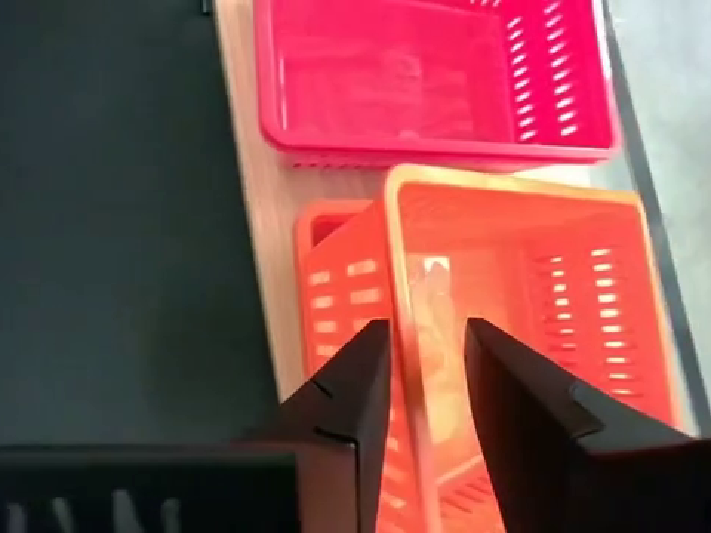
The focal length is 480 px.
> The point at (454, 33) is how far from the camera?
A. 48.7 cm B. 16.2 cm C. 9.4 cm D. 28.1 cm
D
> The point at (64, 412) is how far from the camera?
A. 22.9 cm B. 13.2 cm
A
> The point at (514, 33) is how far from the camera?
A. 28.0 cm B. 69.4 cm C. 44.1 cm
A
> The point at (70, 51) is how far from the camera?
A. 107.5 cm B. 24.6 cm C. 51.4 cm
B
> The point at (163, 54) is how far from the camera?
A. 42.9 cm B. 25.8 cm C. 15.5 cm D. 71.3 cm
B
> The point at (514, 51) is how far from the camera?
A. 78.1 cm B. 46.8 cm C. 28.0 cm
C
